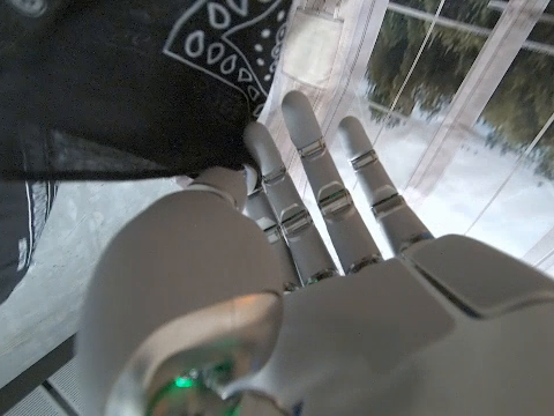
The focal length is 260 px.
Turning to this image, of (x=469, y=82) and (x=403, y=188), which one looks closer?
(x=469, y=82)

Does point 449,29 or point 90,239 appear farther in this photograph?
point 90,239

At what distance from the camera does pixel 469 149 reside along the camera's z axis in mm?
365

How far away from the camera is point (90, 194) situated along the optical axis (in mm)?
866

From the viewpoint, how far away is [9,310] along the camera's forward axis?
2.735 feet

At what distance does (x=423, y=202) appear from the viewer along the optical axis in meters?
0.419

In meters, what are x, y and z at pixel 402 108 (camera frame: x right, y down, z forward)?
(0.207, -0.151, 0.414)

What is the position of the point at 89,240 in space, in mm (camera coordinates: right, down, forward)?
(-654, 107, 942)

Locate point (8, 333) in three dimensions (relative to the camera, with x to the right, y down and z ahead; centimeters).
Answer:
(-85.1, 36.8, 86.5)

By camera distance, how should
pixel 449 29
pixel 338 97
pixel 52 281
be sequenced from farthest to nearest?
pixel 52 281, pixel 338 97, pixel 449 29

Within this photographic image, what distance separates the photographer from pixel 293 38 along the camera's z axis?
20.14 inches

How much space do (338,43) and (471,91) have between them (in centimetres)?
23.0

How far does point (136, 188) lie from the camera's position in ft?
3.300

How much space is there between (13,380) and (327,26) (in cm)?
143.1

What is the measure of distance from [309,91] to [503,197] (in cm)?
37.3

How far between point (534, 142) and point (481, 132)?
0.061 m

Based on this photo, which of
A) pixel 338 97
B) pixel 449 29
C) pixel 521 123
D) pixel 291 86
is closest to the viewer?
pixel 521 123

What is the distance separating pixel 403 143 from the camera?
417 millimetres

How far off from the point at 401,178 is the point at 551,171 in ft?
0.610

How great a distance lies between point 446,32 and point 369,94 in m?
0.127

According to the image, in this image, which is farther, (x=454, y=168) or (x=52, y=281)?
(x=52, y=281)

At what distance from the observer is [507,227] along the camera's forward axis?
1.191 feet

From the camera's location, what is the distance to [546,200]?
329 millimetres
